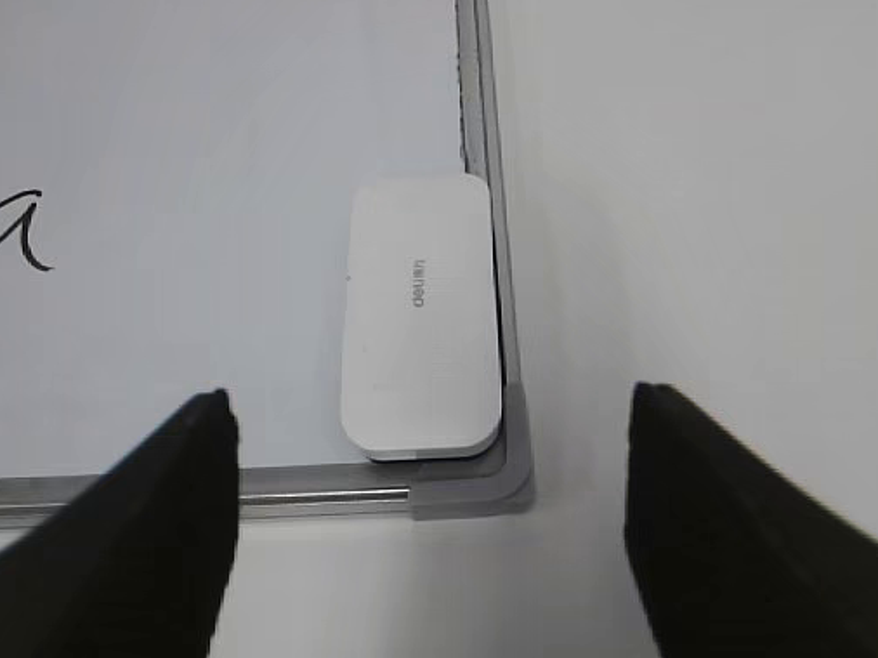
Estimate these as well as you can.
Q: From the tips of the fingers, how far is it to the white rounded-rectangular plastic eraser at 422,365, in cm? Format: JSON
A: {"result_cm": 21.5}
